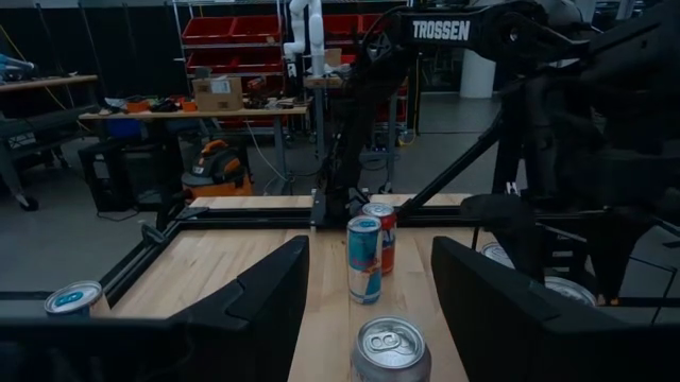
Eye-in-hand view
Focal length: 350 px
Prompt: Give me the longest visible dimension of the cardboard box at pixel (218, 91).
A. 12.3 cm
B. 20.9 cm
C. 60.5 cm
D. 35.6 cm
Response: D

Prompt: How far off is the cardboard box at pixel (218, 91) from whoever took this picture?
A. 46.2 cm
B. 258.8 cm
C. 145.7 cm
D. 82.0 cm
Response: B

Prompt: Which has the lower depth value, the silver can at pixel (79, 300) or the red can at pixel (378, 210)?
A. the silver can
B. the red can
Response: A

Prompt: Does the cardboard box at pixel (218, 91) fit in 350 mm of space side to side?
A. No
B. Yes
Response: B

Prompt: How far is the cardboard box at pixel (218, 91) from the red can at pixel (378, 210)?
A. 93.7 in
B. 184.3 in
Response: A

